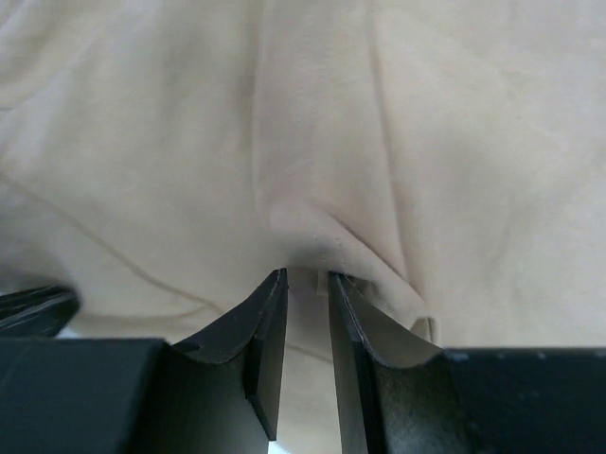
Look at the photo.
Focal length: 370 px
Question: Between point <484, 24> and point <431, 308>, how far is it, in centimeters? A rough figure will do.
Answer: The distance is about 11 cm.

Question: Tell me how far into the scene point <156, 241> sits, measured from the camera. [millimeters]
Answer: 159 mm.

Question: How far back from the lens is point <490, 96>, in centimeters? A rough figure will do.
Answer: The depth is 13 cm.

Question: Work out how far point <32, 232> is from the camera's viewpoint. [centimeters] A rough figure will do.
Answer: Somewhere near 16 cm.

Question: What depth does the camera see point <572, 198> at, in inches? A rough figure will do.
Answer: The depth is 6 in.

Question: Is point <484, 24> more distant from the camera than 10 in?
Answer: no

